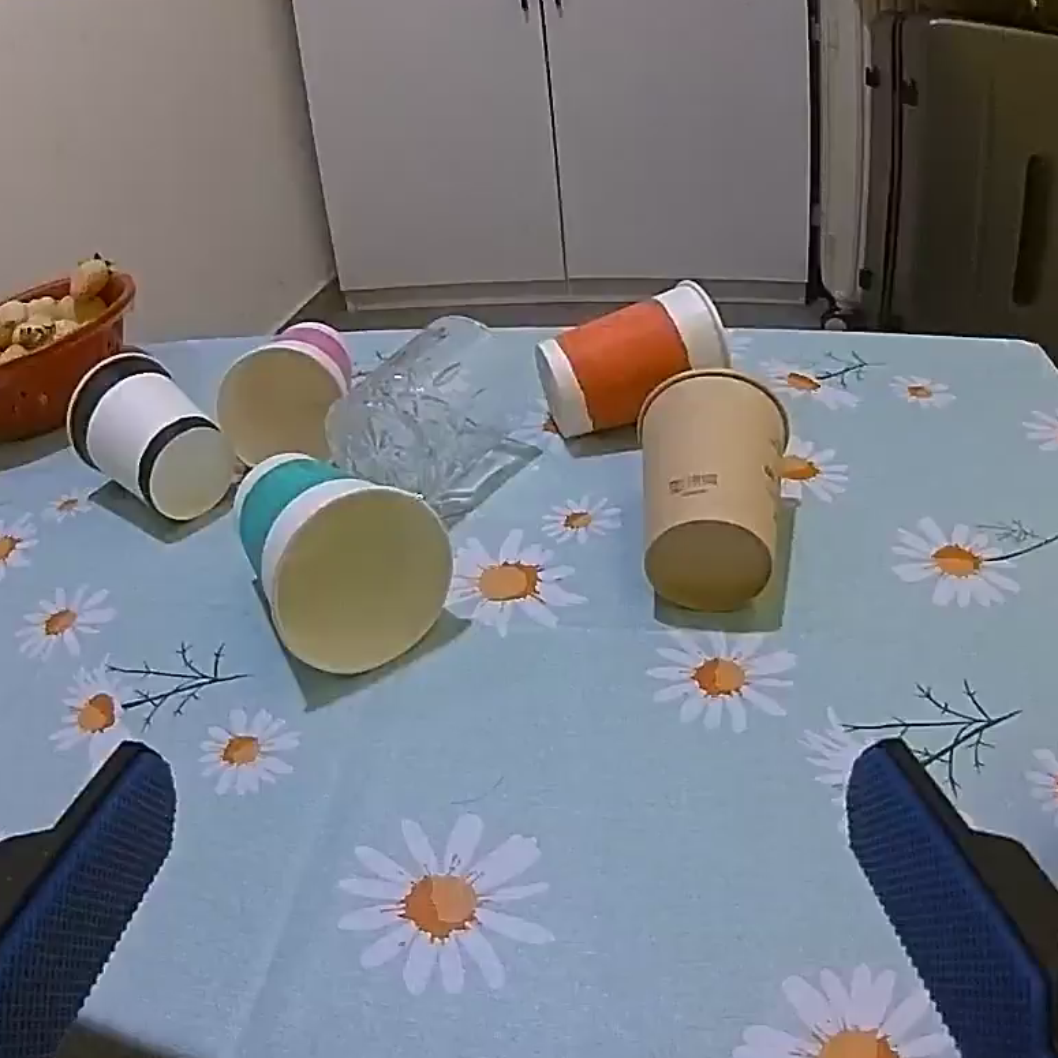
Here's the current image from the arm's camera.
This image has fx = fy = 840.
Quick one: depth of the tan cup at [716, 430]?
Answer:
0.338 meters
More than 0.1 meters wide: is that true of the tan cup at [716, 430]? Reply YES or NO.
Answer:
NO
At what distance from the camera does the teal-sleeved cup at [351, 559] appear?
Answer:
0.309 meters
